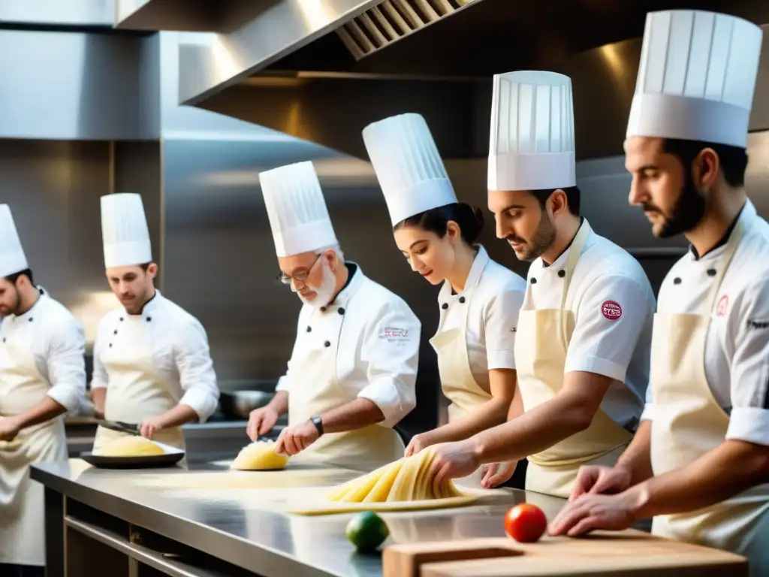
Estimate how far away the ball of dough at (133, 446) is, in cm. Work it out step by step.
Edge pixels: (94, 451), (163, 450)
Actual size: about 20.4 cm
Size in pixels = sqrt((163 - 94)^2 + (451 - 450)^2) = 69 px
Focal length: about 1210 px
Depth = focal length * actual size / size in pixels = 1210 * 20.4 / 69 = 357.7 cm
